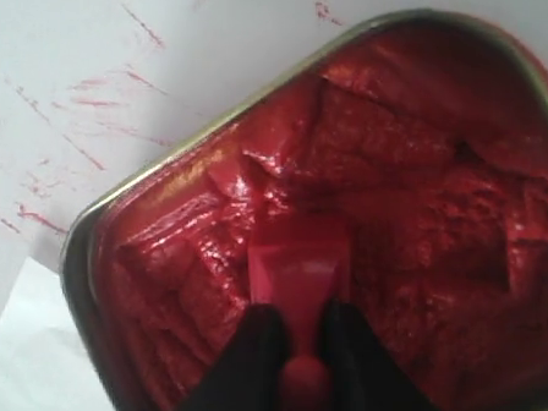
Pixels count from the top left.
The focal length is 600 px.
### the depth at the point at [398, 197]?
~13.5 centimetres

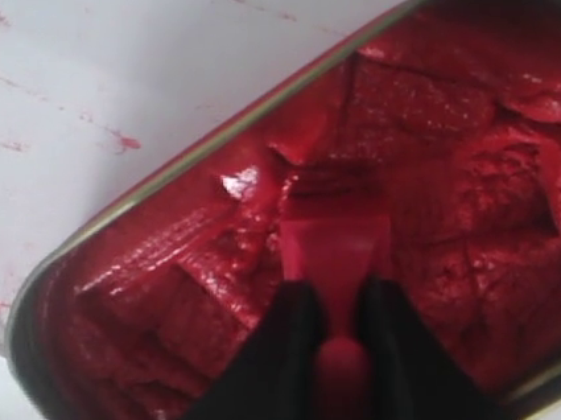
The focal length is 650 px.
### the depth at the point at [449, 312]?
~13.0 centimetres

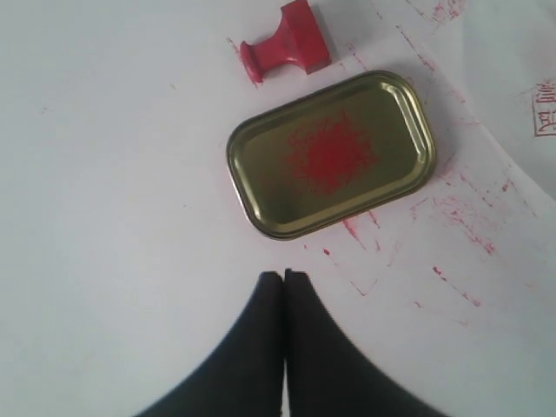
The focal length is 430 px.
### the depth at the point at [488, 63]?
~29.4 centimetres

